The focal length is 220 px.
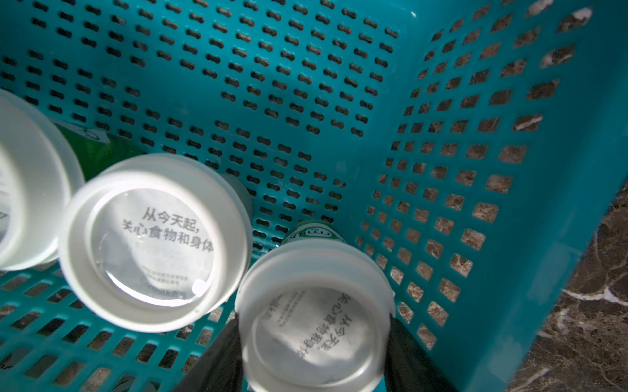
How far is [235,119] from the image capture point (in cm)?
15.2

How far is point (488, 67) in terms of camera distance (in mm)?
96

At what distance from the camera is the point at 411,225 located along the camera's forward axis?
0.11 m

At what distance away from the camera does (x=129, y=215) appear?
0.09 meters

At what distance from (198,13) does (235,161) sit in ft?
0.29

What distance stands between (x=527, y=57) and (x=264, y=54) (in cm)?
13.4

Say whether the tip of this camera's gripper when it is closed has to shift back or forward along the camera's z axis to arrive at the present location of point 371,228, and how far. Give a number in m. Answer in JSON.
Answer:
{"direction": "forward", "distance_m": 0.050}

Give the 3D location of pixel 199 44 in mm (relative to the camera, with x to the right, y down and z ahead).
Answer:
(-72, -95, 143)

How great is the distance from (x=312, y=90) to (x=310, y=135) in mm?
28

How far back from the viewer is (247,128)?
15.3cm

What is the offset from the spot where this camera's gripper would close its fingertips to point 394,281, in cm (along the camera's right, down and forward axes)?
(4.3, -1.2, 2.0)

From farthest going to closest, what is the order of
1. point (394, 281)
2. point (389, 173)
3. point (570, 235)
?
point (389, 173) > point (394, 281) > point (570, 235)

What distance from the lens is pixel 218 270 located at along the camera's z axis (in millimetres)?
90

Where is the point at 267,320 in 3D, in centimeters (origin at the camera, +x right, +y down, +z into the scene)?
(-1.8, 4.6, 9.0)

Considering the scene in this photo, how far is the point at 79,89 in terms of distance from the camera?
146 millimetres

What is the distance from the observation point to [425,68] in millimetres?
135

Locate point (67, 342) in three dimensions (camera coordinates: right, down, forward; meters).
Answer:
(-0.108, 0.058, 0.097)

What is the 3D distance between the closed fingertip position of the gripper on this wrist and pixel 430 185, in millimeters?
83

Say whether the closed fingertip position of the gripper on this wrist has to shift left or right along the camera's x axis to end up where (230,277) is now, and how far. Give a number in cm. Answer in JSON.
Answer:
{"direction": "left", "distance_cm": 3.4}

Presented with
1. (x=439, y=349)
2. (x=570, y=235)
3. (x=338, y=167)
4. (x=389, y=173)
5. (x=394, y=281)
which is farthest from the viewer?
(x=338, y=167)

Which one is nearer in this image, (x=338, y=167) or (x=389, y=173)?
(x=389, y=173)

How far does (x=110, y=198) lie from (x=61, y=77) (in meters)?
0.13

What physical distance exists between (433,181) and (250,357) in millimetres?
109

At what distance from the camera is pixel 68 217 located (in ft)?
0.27

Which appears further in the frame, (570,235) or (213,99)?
(213,99)

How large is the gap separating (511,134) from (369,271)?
70 millimetres

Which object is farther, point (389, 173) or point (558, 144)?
point (389, 173)
